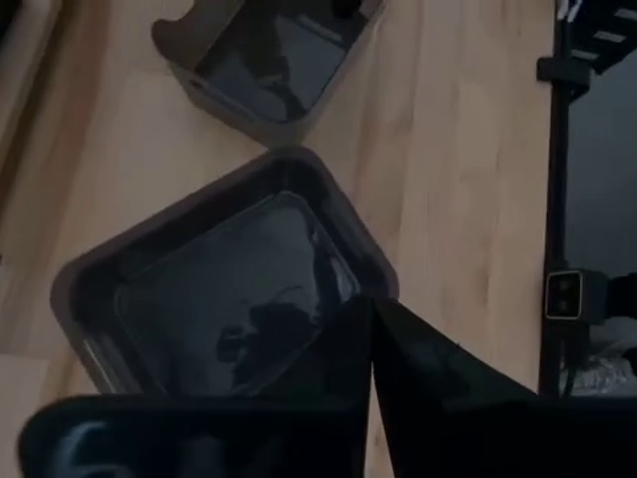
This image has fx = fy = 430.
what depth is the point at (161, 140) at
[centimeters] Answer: 40.8
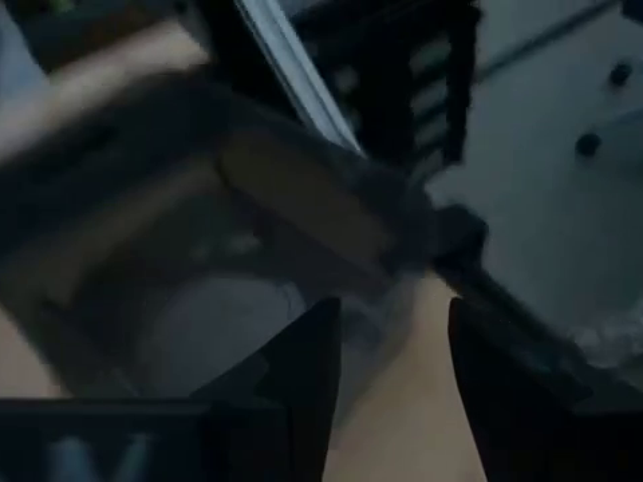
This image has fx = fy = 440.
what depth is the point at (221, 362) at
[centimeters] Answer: 23.3
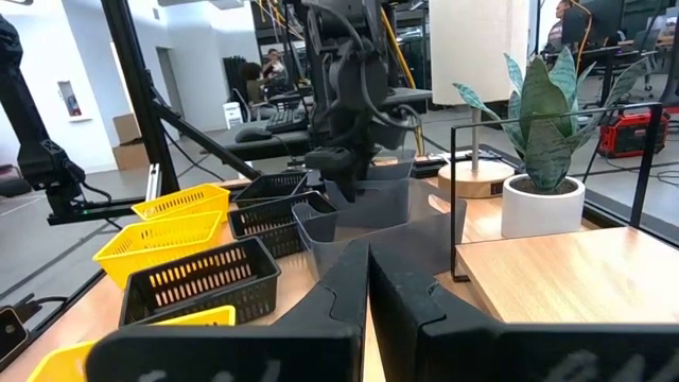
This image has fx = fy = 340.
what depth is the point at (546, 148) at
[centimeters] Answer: 40.1
